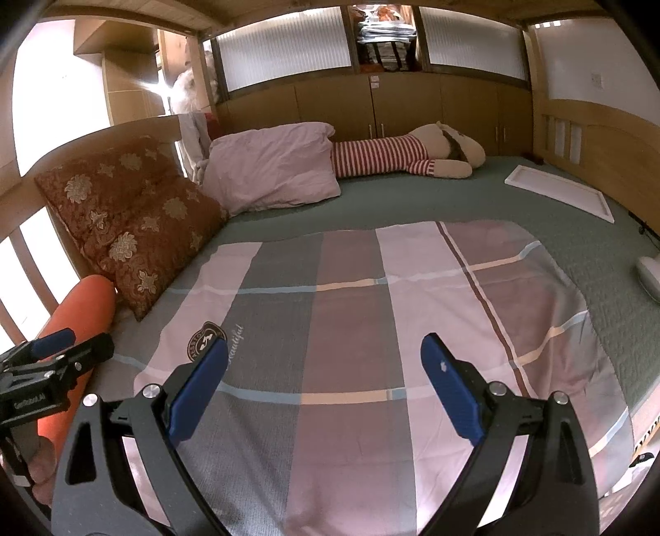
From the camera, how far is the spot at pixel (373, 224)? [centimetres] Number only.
60.1
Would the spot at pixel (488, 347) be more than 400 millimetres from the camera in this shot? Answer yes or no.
no
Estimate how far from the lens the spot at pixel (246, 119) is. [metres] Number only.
1.140
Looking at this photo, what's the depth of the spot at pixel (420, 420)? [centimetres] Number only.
22.4
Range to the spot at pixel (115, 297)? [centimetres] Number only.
42.6
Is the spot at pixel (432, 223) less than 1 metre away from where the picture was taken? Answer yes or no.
yes
